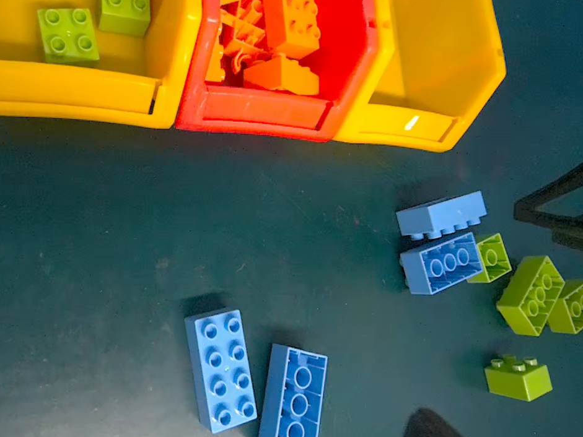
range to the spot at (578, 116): 56 centimetres
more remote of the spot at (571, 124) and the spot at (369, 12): The spot at (571, 124)
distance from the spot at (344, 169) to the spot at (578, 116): 35 centimetres
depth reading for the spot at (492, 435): 42 centimetres
